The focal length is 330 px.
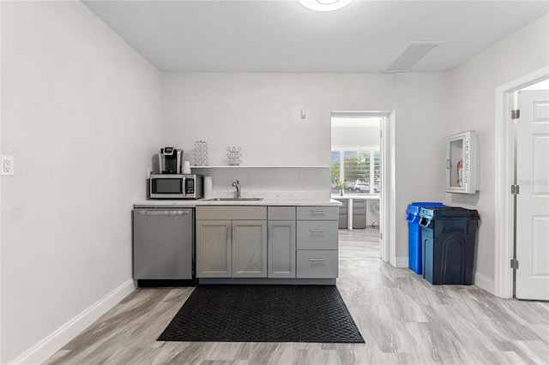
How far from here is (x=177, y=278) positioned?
11.5ft

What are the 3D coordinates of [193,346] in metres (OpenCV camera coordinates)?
(-0.56, 1.13, 2.28)

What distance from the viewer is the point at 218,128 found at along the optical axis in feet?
13.9

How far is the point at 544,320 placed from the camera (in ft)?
8.88

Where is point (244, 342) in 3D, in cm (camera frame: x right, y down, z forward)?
(-22, 113, 235)

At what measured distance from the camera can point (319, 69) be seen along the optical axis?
409 cm

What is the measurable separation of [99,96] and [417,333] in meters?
3.16

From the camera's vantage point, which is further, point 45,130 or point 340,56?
point 340,56

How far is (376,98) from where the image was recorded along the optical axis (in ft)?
14.1

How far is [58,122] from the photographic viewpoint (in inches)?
89.4

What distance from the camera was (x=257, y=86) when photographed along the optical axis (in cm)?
423

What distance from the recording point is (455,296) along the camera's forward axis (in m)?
3.29

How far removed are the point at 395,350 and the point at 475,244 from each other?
2.04 metres

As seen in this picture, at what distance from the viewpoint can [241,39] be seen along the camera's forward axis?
320 centimetres

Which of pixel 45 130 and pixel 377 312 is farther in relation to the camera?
pixel 377 312

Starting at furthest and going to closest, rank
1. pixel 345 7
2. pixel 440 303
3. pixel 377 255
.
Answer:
pixel 377 255, pixel 440 303, pixel 345 7

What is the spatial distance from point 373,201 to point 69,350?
6680mm

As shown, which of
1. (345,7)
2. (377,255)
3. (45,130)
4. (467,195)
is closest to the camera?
(45,130)

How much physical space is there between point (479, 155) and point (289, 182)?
216cm

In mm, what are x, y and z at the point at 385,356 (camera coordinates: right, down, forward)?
(717, 1127, 2148)

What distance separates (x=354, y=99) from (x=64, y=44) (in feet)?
10.4

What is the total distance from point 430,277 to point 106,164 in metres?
3.48

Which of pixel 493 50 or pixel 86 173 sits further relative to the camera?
pixel 493 50
